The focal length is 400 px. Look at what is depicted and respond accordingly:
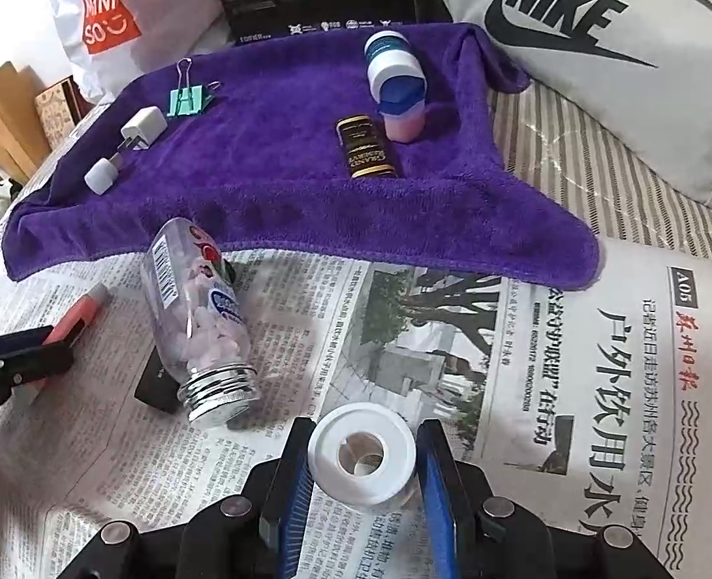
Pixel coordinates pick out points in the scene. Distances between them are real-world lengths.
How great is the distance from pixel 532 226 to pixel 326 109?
176mm

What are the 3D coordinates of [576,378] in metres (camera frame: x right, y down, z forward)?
(0.084, 0.032, 0.133)

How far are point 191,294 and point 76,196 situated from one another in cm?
22.8

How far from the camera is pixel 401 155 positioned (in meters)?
0.215

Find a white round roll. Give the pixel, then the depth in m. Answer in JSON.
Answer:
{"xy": [361, 463], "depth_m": 0.104}

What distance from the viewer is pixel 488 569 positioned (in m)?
0.059

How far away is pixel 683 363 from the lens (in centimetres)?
12.0

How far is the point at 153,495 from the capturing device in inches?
5.28

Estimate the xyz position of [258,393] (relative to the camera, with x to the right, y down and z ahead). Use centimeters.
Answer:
(-3.5, 3.7, 13.7)

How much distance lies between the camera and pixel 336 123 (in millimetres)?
235

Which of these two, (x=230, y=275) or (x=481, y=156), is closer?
(x=481, y=156)

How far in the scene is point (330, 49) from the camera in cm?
28.9

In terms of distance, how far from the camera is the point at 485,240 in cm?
15.8

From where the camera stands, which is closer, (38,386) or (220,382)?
(220,382)

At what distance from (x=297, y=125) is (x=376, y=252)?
0.133 metres

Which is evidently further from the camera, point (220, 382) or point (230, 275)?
point (230, 275)

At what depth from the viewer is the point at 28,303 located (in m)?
0.226

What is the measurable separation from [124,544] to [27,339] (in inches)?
7.19

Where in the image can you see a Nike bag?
(653, 29)
